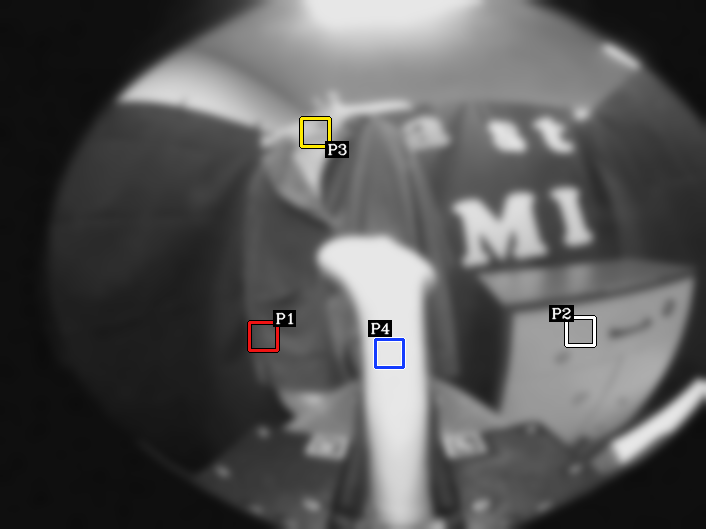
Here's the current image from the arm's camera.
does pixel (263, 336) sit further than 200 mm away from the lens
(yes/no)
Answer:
yes
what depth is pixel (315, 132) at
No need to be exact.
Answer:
I'd estimate 457 mm.
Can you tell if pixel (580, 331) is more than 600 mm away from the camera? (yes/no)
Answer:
no
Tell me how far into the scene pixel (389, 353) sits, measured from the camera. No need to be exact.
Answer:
I'd estimate 110 mm.
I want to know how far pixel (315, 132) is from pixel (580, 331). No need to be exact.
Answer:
They're about 675 mm apart.
